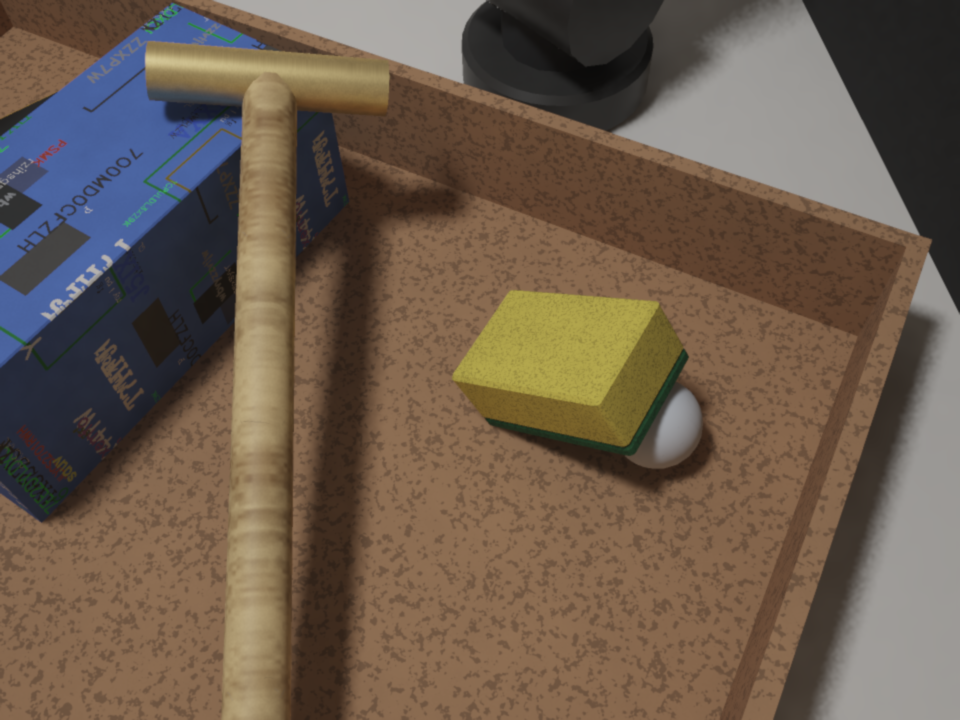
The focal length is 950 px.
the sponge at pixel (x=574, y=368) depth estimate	41 centimeters
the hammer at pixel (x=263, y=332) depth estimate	39 centimeters
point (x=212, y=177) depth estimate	44 centimeters
